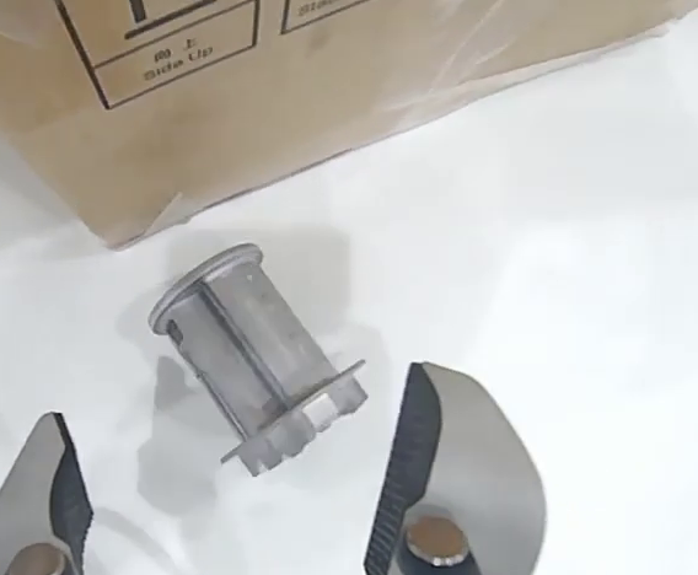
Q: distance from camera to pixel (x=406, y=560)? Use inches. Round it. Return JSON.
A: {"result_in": 3}
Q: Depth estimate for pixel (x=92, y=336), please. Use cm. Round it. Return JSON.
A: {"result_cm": 22}
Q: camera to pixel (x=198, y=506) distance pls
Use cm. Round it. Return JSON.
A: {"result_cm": 22}
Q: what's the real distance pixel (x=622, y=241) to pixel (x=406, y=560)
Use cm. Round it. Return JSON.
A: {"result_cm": 21}
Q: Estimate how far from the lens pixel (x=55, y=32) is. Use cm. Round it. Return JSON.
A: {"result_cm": 9}
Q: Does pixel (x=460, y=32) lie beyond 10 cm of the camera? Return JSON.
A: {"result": true}
